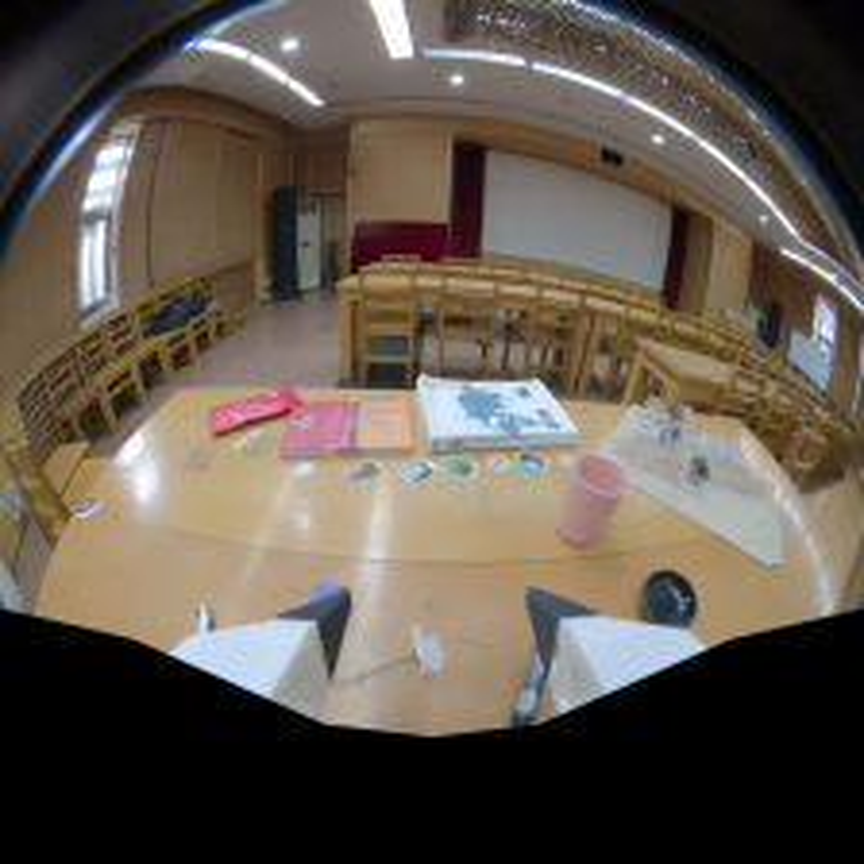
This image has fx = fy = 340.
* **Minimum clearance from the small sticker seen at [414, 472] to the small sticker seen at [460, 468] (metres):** 0.013
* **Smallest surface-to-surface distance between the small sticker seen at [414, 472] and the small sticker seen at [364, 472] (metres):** 0.029
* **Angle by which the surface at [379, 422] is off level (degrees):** 1
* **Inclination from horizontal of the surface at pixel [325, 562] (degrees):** 0
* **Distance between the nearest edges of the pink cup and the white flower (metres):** 0.214
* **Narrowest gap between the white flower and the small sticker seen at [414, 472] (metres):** 0.239
